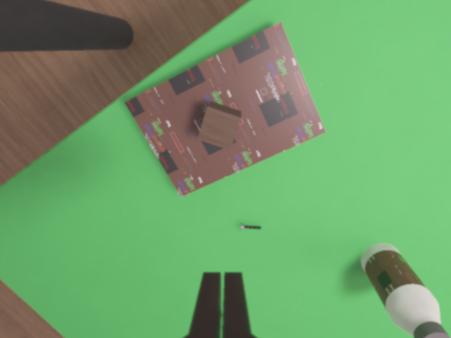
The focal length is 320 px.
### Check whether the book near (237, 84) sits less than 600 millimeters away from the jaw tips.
Yes

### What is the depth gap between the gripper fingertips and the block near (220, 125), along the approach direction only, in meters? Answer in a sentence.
Looking down the gripper's axis, the fingertips are behind the block near (220, 125) by 0.212 meters.

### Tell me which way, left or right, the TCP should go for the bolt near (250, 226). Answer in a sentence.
The lateral correction needed for the bolt near (250, 226) is to the right.

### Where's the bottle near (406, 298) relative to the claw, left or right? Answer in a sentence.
With respect to the fingers, the bottle near (406, 298) is located on the right.

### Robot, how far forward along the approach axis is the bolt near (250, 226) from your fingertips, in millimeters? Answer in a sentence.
Along where the gripper points, the separation between its tips and the bolt near (250, 226) is 262 millimeters.

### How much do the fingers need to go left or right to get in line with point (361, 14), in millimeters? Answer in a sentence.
Measured sideways from the fingers, the position of point (361, 14) is 140 millimeters to the right.

